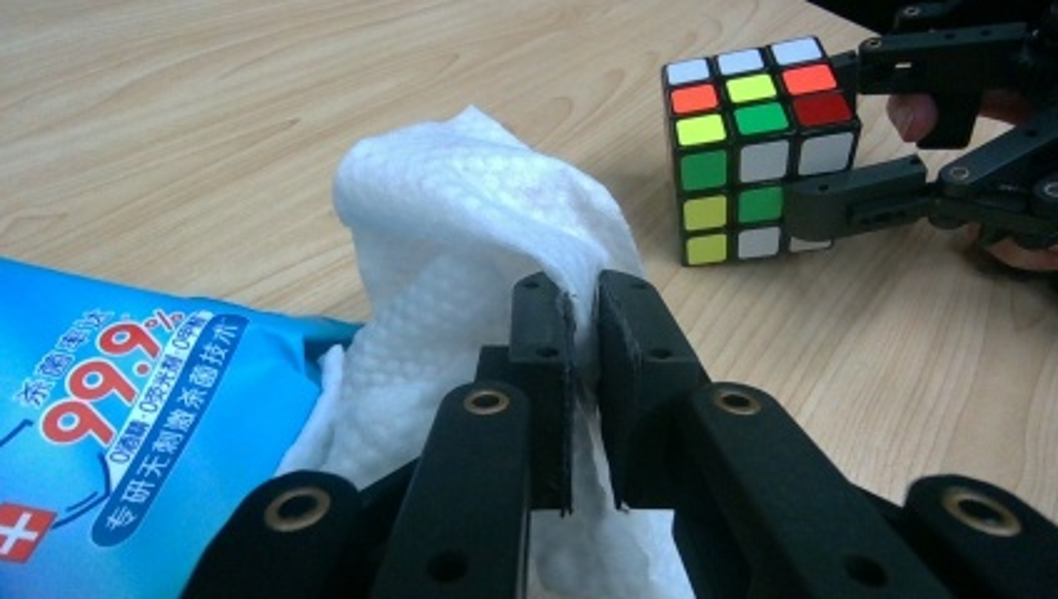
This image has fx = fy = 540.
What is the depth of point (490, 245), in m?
0.11
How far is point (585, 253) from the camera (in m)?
0.12
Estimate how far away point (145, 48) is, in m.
0.25
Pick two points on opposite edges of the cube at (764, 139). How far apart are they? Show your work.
Real size ≈ 7.5 cm
Endpoints: (754, 48), (778, 254)
Apparent size = sqrt((778 - 754)^2 + (254 - 48)^2) = 207 px
